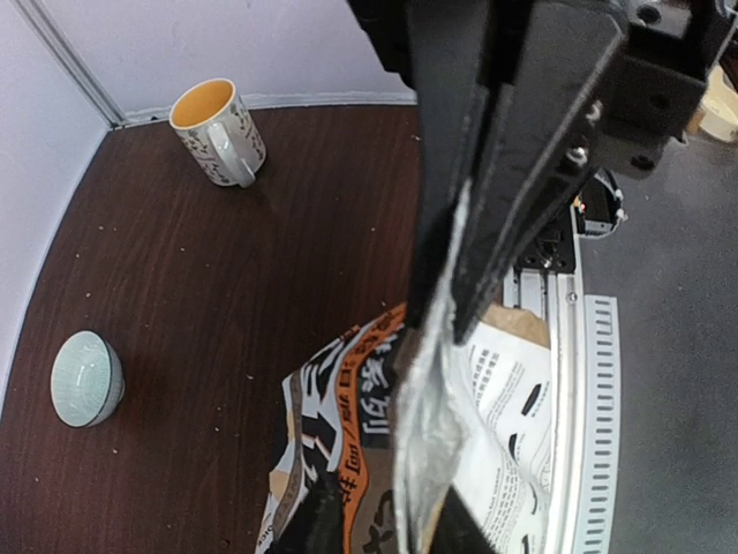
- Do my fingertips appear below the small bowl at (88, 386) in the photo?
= yep
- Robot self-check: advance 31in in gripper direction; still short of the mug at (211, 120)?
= nope
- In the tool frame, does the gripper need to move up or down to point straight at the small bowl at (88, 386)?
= down
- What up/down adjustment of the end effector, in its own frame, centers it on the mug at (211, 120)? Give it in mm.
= up by 101
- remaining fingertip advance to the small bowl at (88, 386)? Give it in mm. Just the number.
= 220
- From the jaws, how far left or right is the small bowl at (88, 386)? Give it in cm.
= left by 35.3
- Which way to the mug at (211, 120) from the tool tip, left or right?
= left
